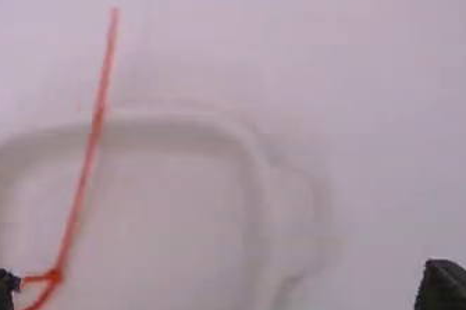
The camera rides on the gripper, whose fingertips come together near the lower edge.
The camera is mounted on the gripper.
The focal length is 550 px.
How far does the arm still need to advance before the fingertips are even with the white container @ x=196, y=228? Approximately 20.5 centimeters.
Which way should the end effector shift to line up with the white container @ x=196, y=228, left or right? Left.
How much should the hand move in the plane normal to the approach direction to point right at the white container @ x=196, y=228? Left 1.4 centimeters and down 15.5 centimeters.
